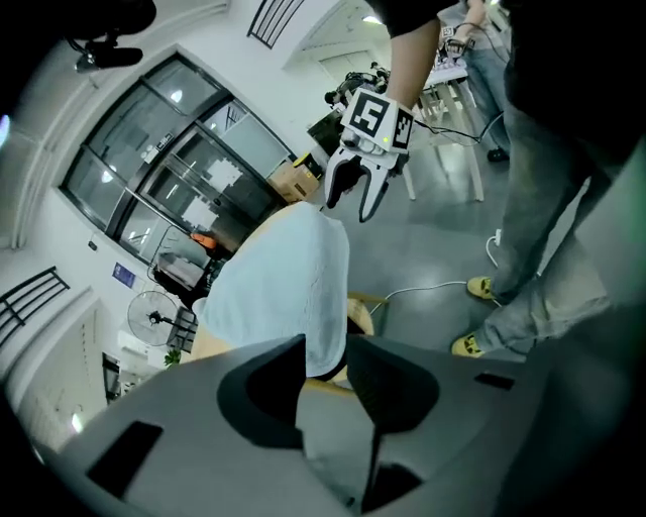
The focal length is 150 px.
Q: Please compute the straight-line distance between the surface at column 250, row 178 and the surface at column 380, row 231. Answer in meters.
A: 2.765
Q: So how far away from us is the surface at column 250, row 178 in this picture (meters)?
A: 2.614
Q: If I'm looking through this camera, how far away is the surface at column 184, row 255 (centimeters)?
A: 221.7
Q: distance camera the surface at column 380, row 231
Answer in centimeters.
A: 113.1
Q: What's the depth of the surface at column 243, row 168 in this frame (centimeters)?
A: 248.2
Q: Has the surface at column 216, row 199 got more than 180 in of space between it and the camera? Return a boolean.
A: false
